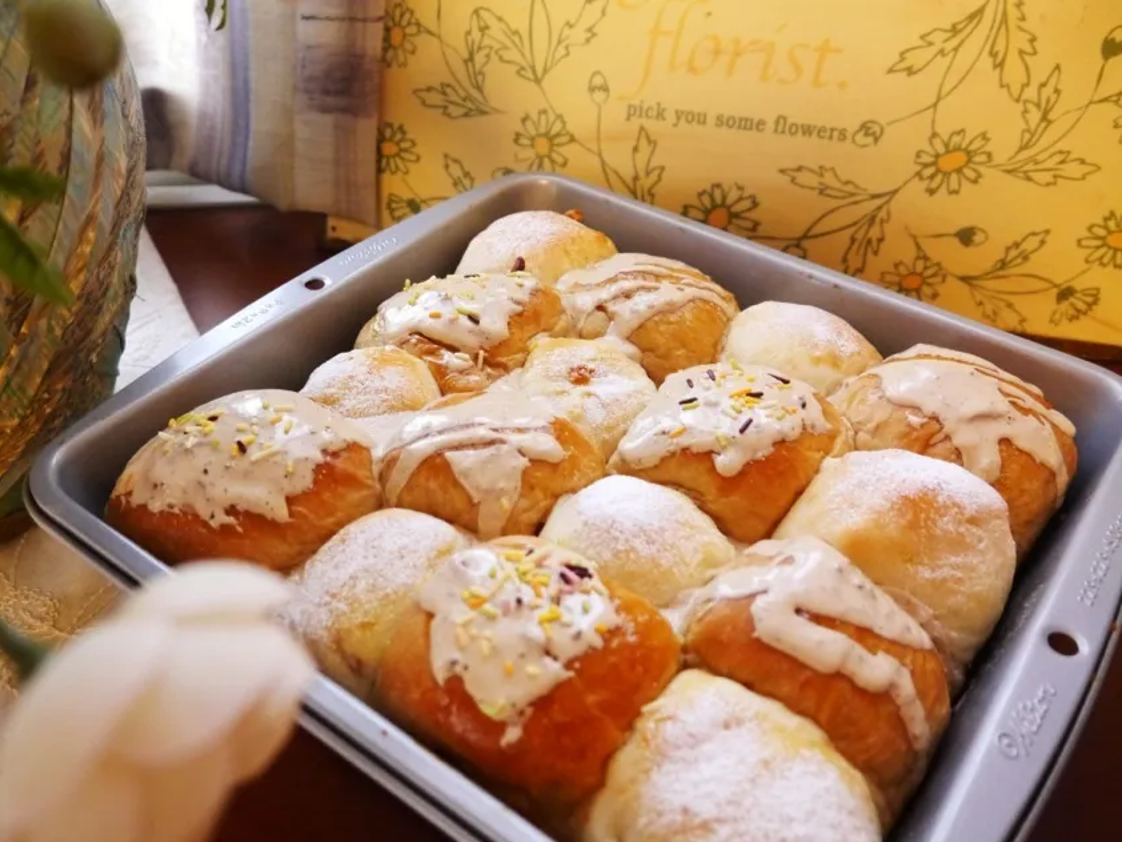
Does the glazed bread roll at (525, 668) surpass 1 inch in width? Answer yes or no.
Yes
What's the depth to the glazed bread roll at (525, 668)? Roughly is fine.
Around 16 inches.
